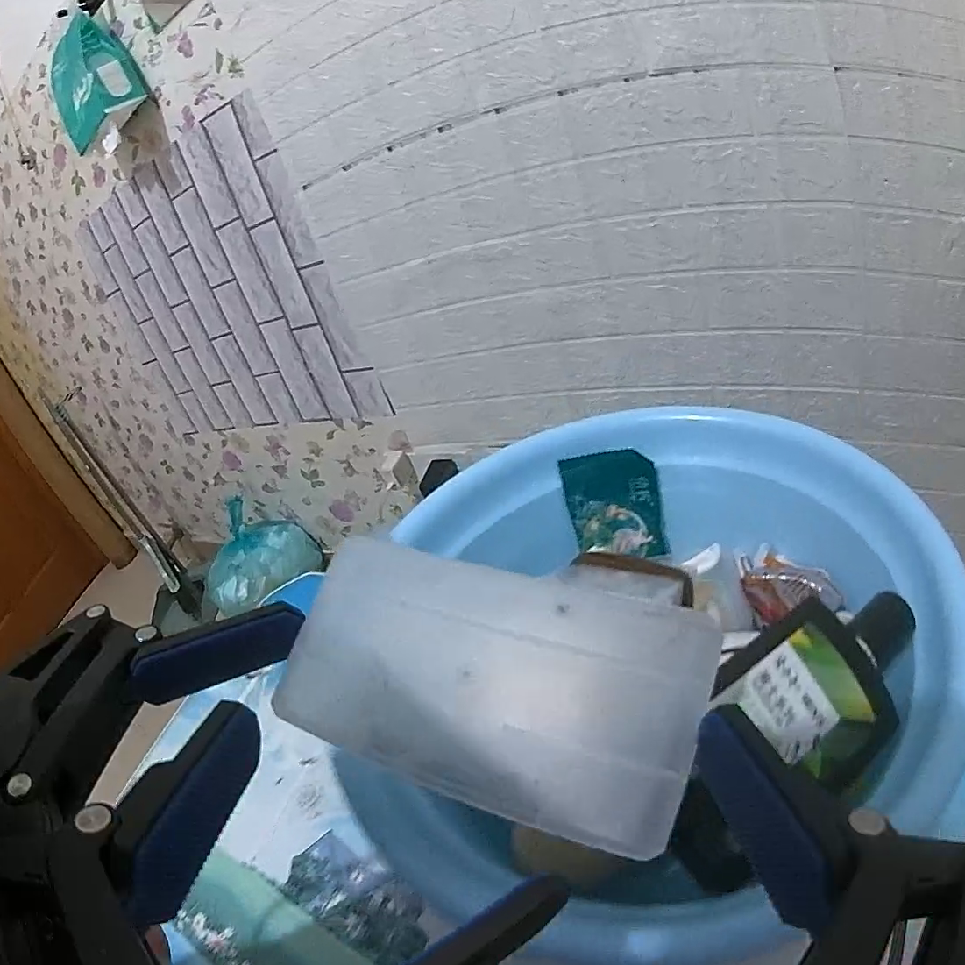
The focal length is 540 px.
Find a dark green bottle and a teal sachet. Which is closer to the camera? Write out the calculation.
Dark green bottle: at (818, 695), depth ≈ 14.1 cm
Teal sachet: at (612, 503), depth ≈ 28.5 cm
Compare the depths: 14.1 < 28.5
Answer: dark green bottle
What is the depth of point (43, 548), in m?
1.634
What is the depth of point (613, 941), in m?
0.104
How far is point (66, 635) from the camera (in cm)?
12.6
